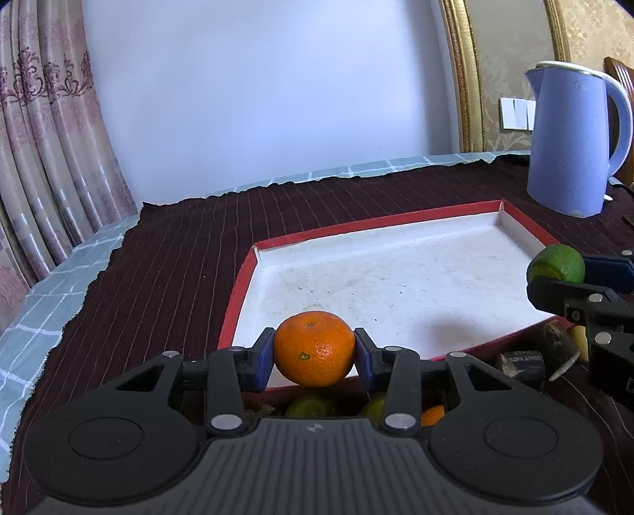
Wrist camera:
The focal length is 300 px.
Pixel (170,147) lies at roughly 91.7 cm from the camera.
Of pixel (268,265) and pixel (69,298), the shallower in depth is pixel (268,265).
From the lens, pixel (220,217) is about 51.9 cm away.
The range from the camera to pixel (146,337) is 28.1 cm.
For pixel (258,401) versus pixel (449,293), the deeper object is pixel (449,293).
